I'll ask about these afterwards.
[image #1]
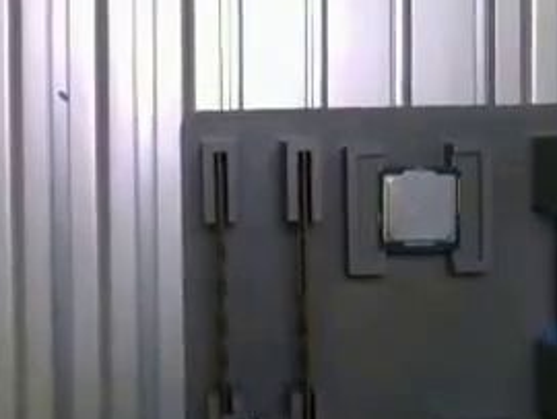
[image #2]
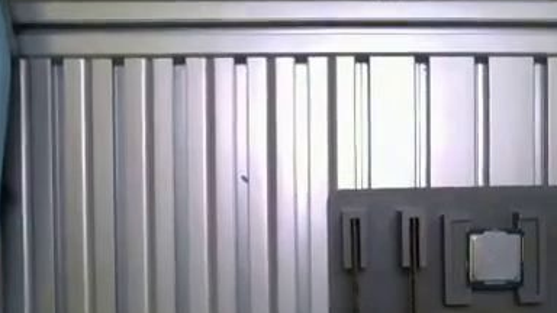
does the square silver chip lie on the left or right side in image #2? right
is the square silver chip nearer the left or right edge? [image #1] right
